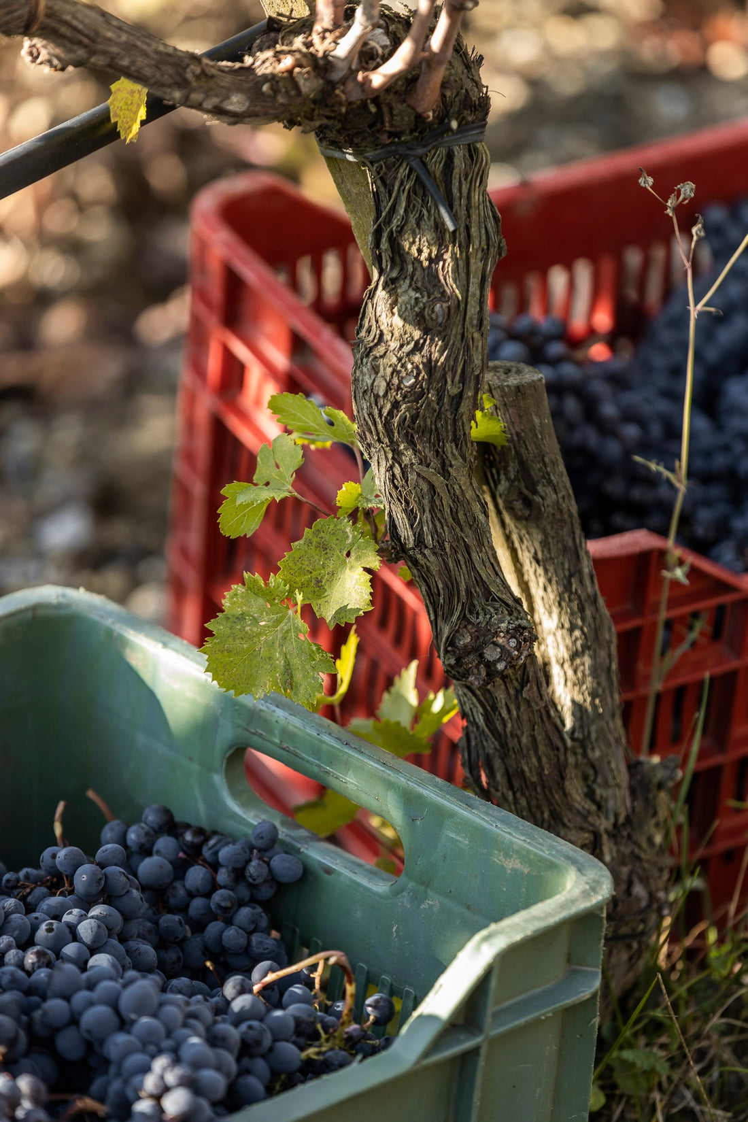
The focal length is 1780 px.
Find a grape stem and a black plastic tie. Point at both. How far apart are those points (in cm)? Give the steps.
Grape stem: pixel (321, 961), depth ≈ 85.0 cm
Black plastic tie: pixel (415, 155), depth ≈ 84.5 cm
Difference in the image plane ≈ 38.6 cm
Depth difference = 85.0 - 84.5 = 0.5 cm
Distance = √(difference in the image plane² + depth difference²) = √(38.6² + 0.5²) = 38.6 cm
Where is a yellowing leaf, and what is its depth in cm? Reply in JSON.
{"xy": [265, 645], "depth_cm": 90.7}
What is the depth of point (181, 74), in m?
0.765
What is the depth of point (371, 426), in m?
0.881
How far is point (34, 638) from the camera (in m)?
1.037
